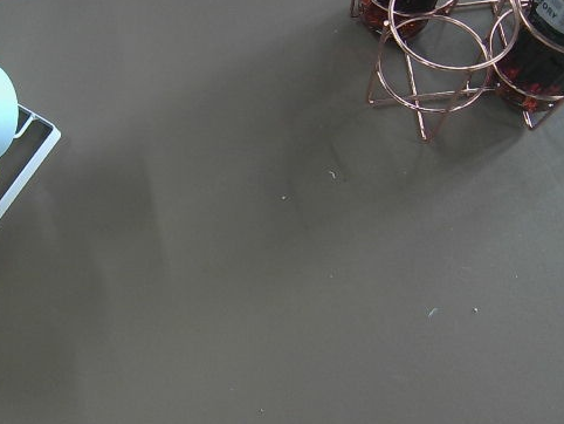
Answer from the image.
Estimate the real-world distance between pixel x=228, y=170 and pixel x=194, y=217. Answer in centimeters. Just the number.
=> 5.0
Estimate the real-world distance between pixel x=263, y=275 and pixel x=345, y=227. Answer in centimeters. Just the number.
=> 7.8
Estimate the real-world distance between pixel x=473, y=150 and pixel x=25, y=333. Answer in centimeters. Just the number.
=> 40.1
I want to know how far pixel x=25, y=333 is from the camera. Answer in centimeters. Just the number.
=> 42.9
the depth at pixel x=263, y=275 (centimeters)? Just the number.
=> 44.1
